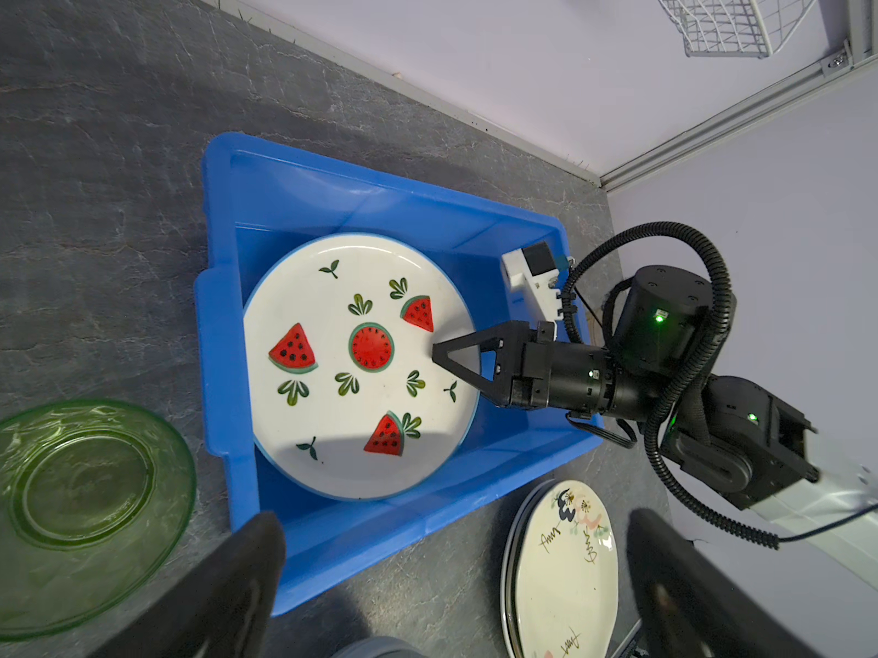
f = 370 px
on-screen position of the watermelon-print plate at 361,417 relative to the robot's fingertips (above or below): above
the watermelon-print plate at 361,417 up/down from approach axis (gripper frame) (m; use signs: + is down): 0.11
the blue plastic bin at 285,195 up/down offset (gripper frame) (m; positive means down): -0.05
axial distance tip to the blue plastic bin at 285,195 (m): 0.21
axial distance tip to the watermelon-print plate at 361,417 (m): 0.18
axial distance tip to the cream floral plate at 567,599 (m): 0.19
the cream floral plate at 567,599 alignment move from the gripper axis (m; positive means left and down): (-0.14, 0.38)
